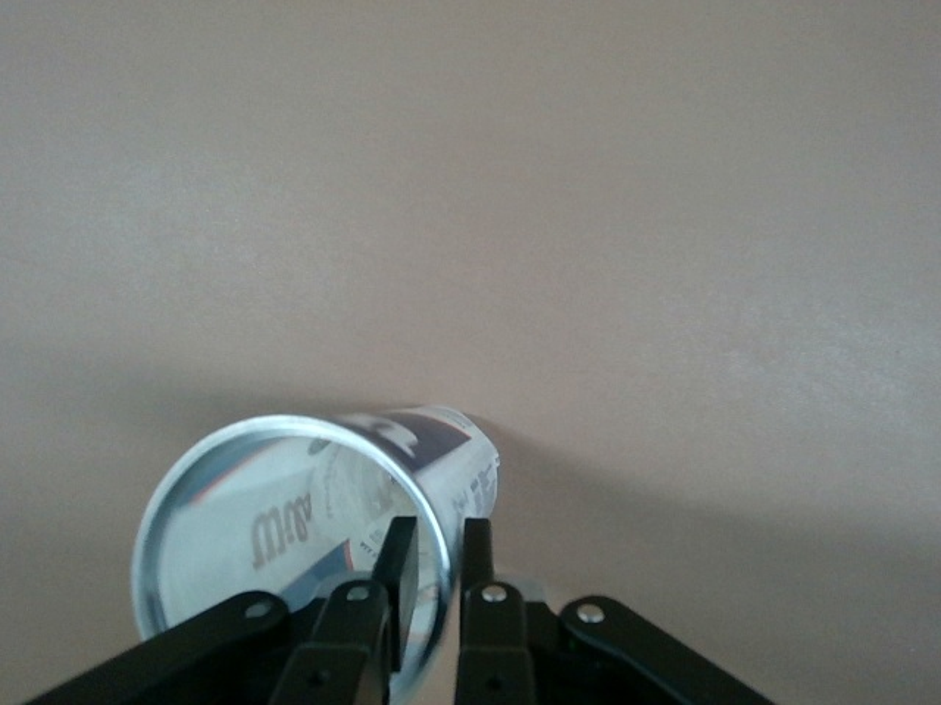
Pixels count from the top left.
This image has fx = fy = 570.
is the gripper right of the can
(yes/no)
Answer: yes
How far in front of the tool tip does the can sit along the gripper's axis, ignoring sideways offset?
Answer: about 1.7 in
